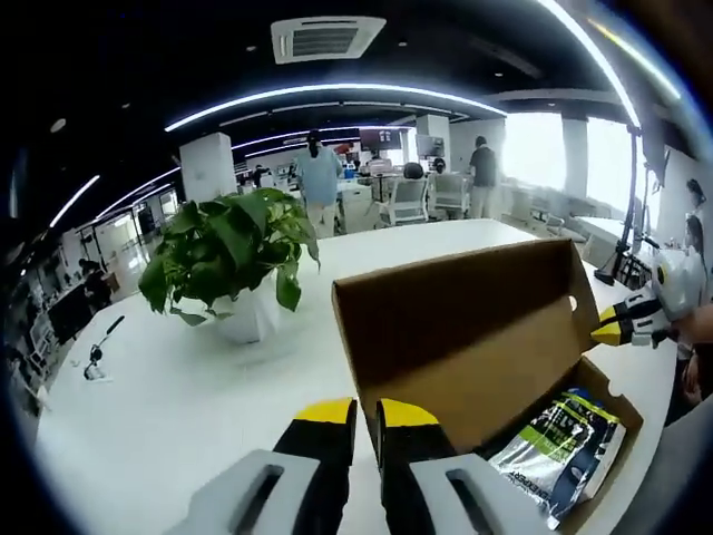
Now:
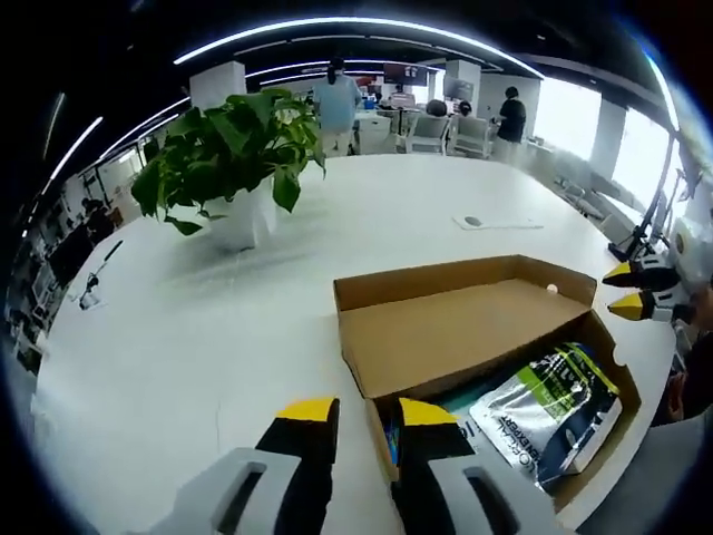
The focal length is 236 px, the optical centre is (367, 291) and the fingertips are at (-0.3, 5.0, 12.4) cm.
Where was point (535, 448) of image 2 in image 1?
[545, 491]
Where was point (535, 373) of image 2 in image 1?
[536, 429]
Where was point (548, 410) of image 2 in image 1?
[552, 457]
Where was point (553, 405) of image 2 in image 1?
[556, 451]
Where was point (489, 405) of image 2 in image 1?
[498, 464]
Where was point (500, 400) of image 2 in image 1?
[507, 459]
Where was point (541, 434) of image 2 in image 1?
[549, 477]
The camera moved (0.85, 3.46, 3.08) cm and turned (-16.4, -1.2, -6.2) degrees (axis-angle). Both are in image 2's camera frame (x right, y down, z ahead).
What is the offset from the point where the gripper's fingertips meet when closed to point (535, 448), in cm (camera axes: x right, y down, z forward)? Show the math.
Match in image 1: (545, 491)
Lens distortion: too large to triangulate
Depth ≈ 13.0 cm
Right of the camera ≈ 14.7 cm
Down from the camera ≈ 13.8 cm
From the fingertips = (right, down, depth) - fingertips = (14.7, 13.8, 13.0) - (-0.3, 5.0, 12.4) = (15.0, 8.8, 0.6) cm
Would closing now pinch that exact spot? no
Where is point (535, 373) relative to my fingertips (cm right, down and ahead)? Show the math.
Match in image 1: (536, 429)
Lens distortion: too large to triangulate
Depth ≈ 18.4 cm
Right of the camera ≈ 17.1 cm
Down from the camera ≈ 8.4 cm
From the fingertips = (right, down, depth) - fingertips = (17.1, 8.4, 18.4) - (-0.3, 5.0, 12.4) = (17.4, 3.4, 6.0) cm
Would closing now pinch that exact spot? no
